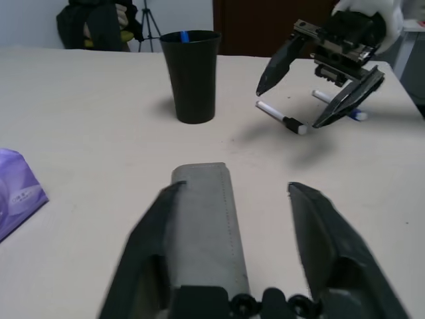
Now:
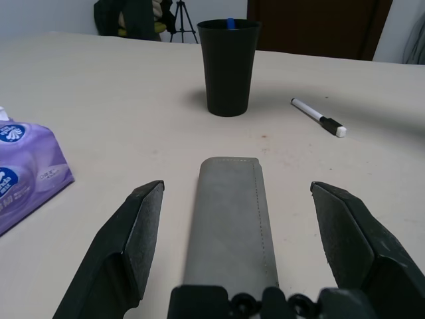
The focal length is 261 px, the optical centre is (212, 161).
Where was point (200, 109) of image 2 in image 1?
[169, 118]
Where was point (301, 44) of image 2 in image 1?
[268, 45]
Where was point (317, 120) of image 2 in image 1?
[280, 120]
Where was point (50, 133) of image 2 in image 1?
[20, 157]
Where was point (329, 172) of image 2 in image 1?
[292, 169]
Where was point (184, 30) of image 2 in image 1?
[153, 37]
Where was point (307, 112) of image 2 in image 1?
[271, 113]
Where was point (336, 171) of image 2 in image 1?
[298, 168]
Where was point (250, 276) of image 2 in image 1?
[220, 272]
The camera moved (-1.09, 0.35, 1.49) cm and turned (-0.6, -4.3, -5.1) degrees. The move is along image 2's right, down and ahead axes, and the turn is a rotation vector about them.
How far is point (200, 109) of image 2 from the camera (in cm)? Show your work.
In image 1: (169, 118)
Lens distortion: small
Corrected for the turn = (169, 118) rotated by (0.6, 4.3, 5.1) degrees = (193, 113)
Parallax in x = 193 - 200 = -7 px, too small to triangulate
Depth by eye ~ 39.1 cm
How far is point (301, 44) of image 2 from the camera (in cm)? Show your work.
In image 1: (268, 45)
Lens distortion: small
Corrected for the turn = (268, 45) rotated by (0.6, 4.3, 5.1) degrees = (300, 46)
Parallax in y = 46 - 44 = 2 px, too small to triangulate
Depth by eye ~ 201.8 cm
